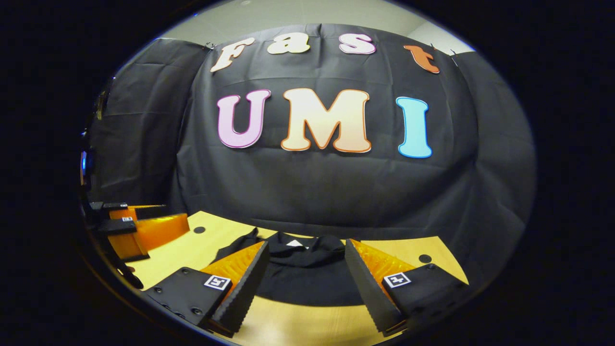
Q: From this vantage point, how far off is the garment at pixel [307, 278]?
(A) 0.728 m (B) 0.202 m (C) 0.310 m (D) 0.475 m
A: (C) 0.310 m
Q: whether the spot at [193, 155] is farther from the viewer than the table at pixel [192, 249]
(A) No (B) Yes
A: (B) Yes
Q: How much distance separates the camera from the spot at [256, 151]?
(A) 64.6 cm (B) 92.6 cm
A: (A) 64.6 cm
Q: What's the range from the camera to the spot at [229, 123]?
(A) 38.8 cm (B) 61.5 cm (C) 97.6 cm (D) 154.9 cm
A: (B) 61.5 cm
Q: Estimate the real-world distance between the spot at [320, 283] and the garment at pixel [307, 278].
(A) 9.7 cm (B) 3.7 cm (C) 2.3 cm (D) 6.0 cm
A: (B) 3.7 cm
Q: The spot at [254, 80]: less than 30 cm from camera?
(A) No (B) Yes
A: (A) No
